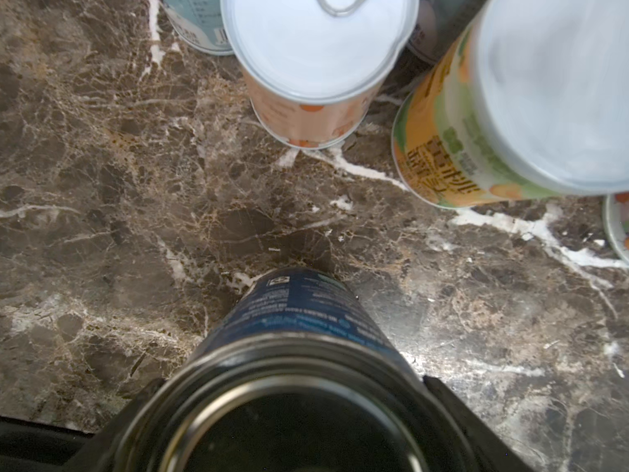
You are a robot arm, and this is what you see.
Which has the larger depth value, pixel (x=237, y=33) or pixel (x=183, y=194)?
Pixel (x=183, y=194)
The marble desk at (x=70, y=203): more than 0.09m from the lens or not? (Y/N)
Y
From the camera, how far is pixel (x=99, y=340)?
Approx. 0.164m
